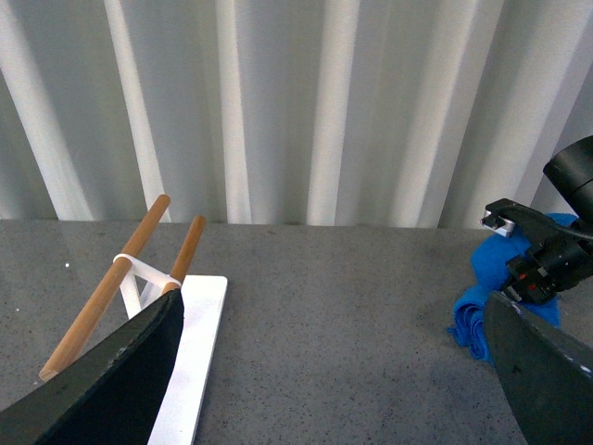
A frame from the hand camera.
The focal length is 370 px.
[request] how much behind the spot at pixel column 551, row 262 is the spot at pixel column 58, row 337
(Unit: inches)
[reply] 3.4 inches.
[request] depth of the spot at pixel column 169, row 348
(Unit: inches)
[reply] 3.6 inches.
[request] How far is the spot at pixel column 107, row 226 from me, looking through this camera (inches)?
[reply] 25.1 inches.
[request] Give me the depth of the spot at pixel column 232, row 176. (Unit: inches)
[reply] 24.2 inches.
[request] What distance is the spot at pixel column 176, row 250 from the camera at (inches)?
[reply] 23.0 inches.
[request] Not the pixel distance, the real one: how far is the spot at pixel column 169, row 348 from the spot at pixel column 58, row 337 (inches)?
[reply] 16.8 inches.
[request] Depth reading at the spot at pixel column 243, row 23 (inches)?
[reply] 18.6 inches.
